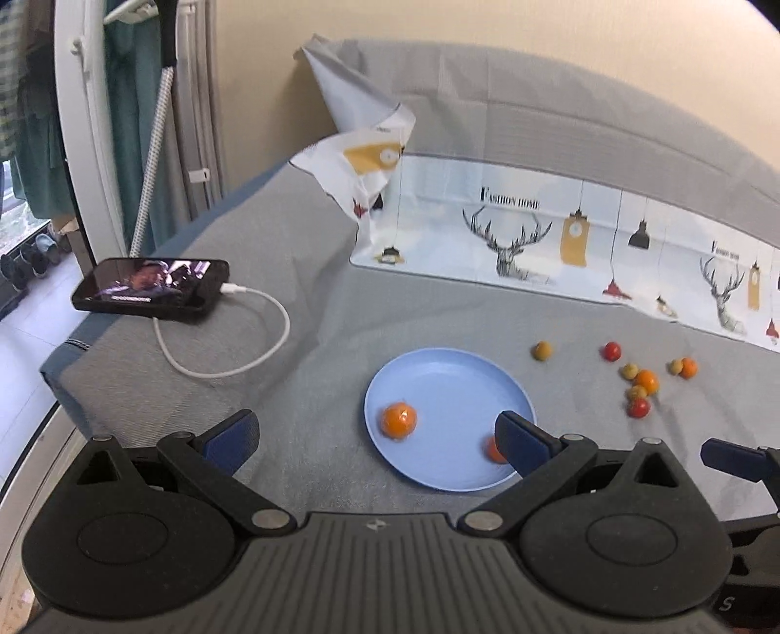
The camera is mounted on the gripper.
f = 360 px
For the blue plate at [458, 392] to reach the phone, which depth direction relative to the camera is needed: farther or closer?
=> closer
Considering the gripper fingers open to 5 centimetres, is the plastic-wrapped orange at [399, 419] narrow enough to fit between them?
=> Yep
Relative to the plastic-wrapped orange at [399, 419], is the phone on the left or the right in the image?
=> left
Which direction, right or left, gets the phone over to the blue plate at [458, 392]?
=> right
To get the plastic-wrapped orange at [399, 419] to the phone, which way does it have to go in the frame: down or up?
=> up
